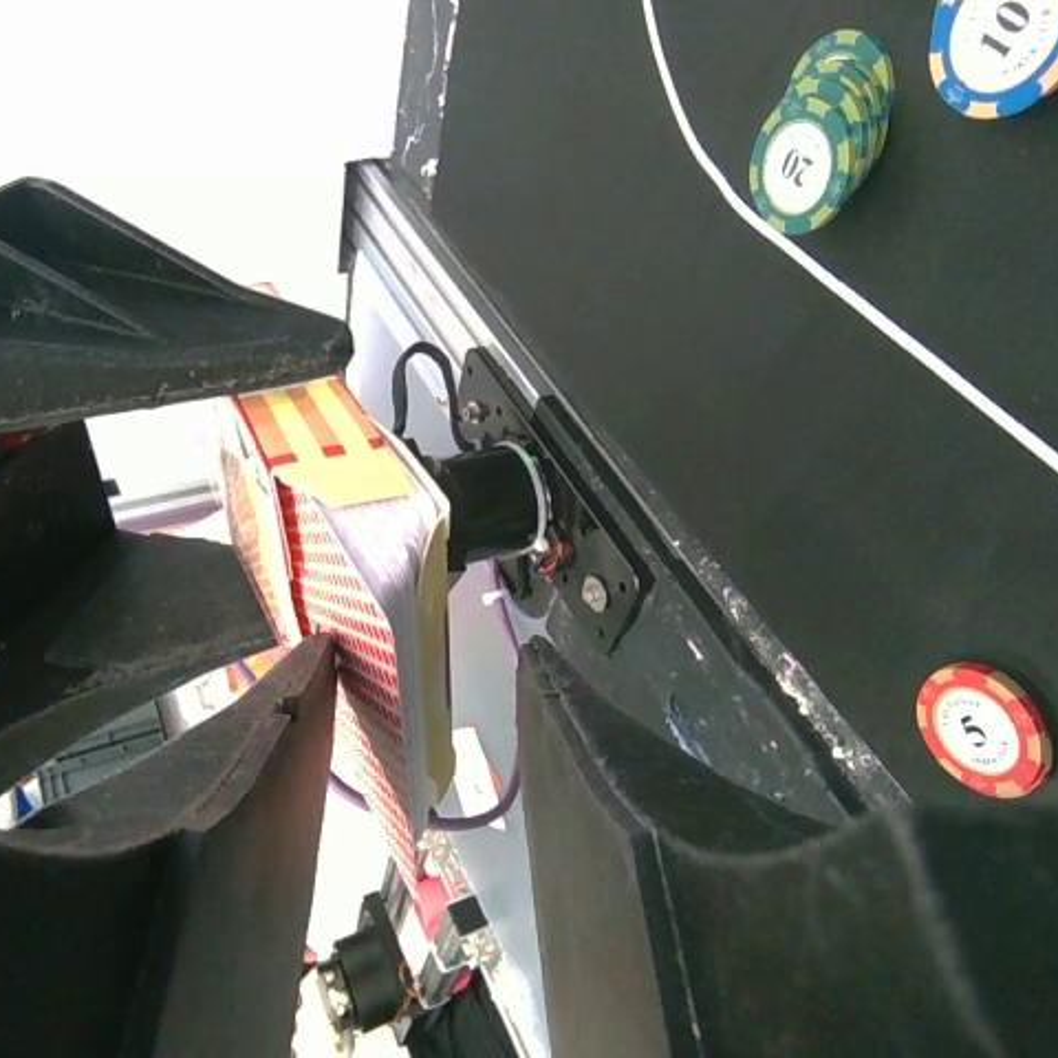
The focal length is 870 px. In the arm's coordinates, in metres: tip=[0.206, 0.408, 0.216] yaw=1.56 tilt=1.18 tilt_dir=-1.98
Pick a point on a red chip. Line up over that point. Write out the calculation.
Red chip: pixel (984, 726)
Spot straight below the gripper: (424, 652)
Error right in the image ≈ -0.004 m
Error up in the image ≈ -0.086 m
Image right, in the arm's axes = (cos(yaw), sin(yaw)) = (cos(1.56), sin(1.56)) = (0.011, 1.000)
Image up, in the arm's axes = (-sin(yaw), cos(yaw)) = (-1.000, 0.011)
Move = error right × image right + error up × image up = -0.004 × (0.011, 1.000) + (-0.086) × (-1.000, 0.011) = (0.086, -0.005) m
New position = tip + move = (0.206, 0.408) + (0.086, -0.005) = (0.292, 0.403) m
Length of the move = √(0.086² + (-0.005)²) = 0.086 m
Lined up before the move (within 0.02 m)? 0.086 ≥ 0.02, so no
